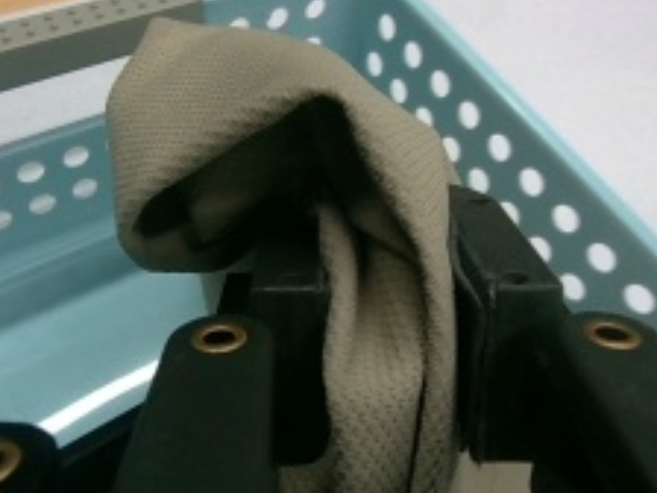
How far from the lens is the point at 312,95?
0.085 metres

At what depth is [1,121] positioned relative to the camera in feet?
0.843

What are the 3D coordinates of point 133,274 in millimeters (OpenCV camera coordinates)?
(-70, 10, 229)

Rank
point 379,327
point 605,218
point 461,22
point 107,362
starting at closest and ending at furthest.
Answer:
point 379,327 → point 605,218 → point 107,362 → point 461,22

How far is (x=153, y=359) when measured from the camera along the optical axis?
21.2cm

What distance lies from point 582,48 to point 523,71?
0.159 ft

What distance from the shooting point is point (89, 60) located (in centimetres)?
18.3

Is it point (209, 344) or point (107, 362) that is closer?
point (209, 344)

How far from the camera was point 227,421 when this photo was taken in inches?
2.42

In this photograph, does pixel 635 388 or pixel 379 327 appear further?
pixel 379 327

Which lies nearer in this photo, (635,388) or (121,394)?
(635,388)

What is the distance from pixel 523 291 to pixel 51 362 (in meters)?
0.173

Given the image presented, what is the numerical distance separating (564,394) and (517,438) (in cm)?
1.7

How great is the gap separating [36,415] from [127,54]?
11.4 centimetres

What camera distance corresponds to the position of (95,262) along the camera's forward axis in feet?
0.751

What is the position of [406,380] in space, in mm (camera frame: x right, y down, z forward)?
(10, 17, 79)

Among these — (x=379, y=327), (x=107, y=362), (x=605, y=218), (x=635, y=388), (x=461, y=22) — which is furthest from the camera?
(x=461, y=22)

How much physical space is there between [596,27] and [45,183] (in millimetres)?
315

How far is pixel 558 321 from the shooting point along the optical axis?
0.256 ft

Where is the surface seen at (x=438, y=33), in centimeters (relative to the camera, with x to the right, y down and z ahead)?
(3.5, -6.7, 20.1)

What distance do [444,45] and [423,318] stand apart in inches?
5.45

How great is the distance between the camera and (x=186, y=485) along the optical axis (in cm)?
5.3

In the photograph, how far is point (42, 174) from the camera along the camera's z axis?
204 millimetres
